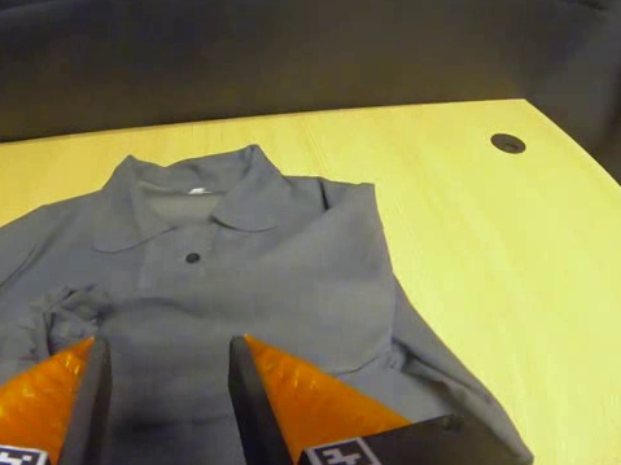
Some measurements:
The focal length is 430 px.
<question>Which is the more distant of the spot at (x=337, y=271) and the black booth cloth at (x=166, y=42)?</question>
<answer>black booth cloth at (x=166, y=42)</answer>
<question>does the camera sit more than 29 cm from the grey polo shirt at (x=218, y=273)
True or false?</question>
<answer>True.</answer>
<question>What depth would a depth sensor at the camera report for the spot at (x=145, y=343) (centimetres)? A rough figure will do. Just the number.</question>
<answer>32</answer>
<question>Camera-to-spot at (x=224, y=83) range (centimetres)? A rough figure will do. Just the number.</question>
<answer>53</answer>
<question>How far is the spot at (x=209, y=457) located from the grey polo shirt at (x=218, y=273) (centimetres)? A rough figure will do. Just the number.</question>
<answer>20</answer>
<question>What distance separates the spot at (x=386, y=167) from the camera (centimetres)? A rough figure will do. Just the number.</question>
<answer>52</answer>
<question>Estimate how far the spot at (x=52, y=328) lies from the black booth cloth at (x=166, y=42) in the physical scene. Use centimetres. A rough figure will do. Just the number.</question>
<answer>41</answer>
